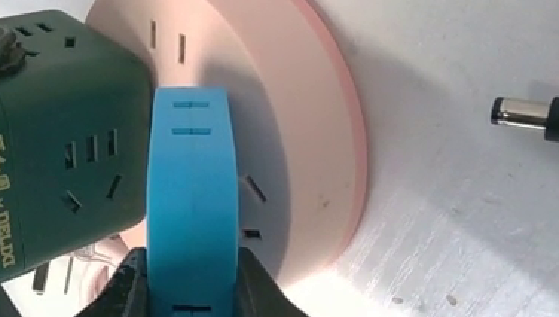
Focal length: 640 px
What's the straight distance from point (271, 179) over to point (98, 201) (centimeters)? I get 5.2 cm.
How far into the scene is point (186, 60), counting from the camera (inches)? Looks like 6.4 in.
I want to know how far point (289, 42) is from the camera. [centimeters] 15.7 cm or so.
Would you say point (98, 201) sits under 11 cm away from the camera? No
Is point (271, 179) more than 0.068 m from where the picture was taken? Yes
